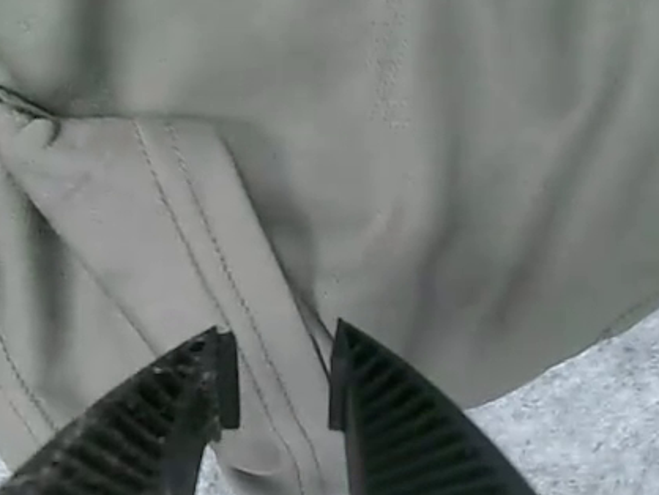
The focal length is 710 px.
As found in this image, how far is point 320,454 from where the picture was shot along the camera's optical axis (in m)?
0.194

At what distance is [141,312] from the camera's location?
0.177m

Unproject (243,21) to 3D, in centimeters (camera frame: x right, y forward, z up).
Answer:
(-2.0, 16.4, 5.2)

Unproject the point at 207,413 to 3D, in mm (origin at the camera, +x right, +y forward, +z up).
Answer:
(-21, 119, -28)

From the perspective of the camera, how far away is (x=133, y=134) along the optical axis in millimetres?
166

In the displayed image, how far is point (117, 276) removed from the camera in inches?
6.83

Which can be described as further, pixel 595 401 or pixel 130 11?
pixel 595 401

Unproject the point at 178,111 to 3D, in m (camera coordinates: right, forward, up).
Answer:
(-0.036, 0.171, 0.033)

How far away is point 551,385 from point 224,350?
4.54 inches

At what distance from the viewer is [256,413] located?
188 mm

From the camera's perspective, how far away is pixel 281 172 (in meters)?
0.177

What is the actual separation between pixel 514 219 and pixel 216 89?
0.266 feet

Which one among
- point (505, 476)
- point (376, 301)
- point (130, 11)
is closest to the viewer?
point (505, 476)

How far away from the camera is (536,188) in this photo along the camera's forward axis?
0.597ft

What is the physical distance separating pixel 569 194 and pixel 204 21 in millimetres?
98

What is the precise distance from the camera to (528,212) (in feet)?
0.603

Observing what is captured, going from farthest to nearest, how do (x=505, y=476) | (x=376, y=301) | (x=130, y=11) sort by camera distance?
(x=376, y=301) > (x=130, y=11) > (x=505, y=476)

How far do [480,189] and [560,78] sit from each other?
1.24 inches

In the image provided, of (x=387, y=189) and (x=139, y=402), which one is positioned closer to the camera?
(x=139, y=402)

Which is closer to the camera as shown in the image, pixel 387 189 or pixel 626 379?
pixel 387 189

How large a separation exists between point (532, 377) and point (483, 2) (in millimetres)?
101

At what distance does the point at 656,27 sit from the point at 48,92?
0.139 metres

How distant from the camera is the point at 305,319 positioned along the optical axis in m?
0.184
